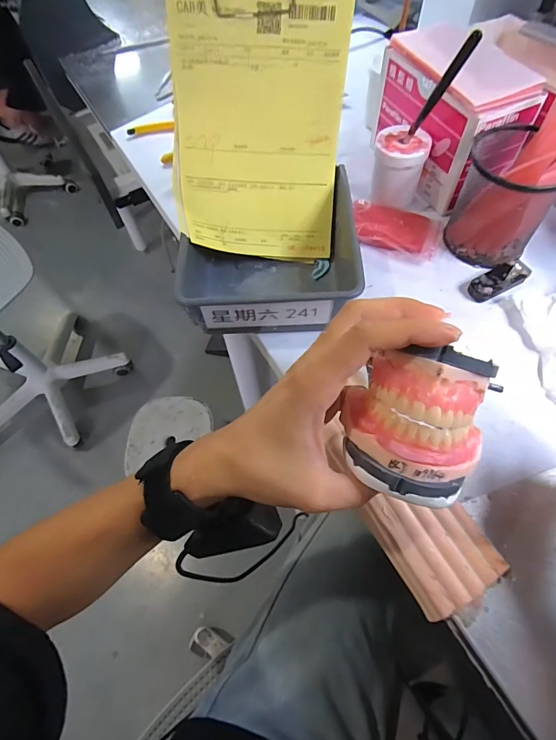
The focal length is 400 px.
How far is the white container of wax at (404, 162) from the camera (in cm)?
43.0
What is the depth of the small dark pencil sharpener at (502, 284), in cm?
38.9
